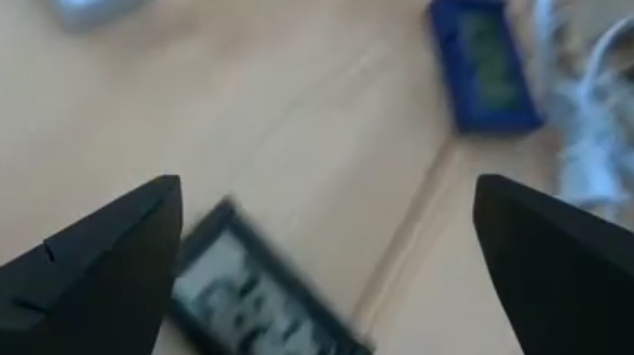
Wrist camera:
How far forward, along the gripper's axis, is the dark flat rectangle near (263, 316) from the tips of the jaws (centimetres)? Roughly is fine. I'd say 3 centimetres.
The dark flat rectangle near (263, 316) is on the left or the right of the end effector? left
